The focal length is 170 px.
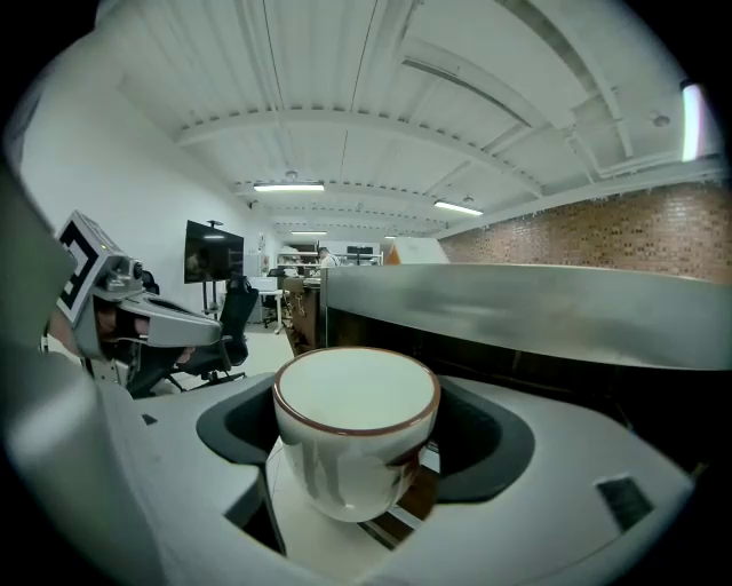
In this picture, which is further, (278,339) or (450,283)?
(278,339)

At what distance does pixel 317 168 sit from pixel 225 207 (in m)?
1.873

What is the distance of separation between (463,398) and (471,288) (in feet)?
0.373

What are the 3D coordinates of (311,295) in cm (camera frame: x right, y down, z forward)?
(-12.2, 0.8, 40.7)

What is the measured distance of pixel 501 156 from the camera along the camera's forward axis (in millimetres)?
1685

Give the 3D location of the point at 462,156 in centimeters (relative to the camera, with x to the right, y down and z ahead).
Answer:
(131.2, -178.2, 172.6)

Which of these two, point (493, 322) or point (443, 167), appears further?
point (443, 167)

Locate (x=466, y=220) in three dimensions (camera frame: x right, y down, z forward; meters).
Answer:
(2.688, -1.869, 3.899)

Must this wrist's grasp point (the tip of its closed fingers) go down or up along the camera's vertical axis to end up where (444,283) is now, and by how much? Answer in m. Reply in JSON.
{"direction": "up", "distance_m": 0.063}

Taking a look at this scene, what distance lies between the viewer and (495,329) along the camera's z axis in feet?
0.452

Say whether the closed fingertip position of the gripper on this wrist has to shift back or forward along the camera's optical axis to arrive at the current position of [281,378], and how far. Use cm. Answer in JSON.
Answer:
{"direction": "back", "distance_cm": 1.9}

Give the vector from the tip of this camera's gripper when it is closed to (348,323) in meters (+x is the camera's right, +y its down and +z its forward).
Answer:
(-0.025, 0.017, 0.281)

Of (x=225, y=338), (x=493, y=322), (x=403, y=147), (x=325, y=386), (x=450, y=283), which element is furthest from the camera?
(x=403, y=147)

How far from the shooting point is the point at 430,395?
7.9 centimetres

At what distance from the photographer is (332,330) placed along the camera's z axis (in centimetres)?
35.4

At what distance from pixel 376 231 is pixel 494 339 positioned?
5191 mm

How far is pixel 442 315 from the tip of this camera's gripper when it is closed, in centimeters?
12.0

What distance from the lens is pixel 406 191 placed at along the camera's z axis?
324.7 cm

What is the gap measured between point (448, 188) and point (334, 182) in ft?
7.283

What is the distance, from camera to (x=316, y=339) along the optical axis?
0.406 metres

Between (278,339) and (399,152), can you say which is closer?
(399,152)

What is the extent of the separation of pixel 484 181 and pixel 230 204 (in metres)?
4.762

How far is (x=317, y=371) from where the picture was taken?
9.6cm

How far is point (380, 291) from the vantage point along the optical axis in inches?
9.32

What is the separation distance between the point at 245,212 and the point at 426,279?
449.3 cm

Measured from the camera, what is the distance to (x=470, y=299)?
15.4 cm

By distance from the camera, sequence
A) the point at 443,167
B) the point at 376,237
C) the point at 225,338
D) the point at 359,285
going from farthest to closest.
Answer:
1. the point at 376,237
2. the point at 443,167
3. the point at 225,338
4. the point at 359,285
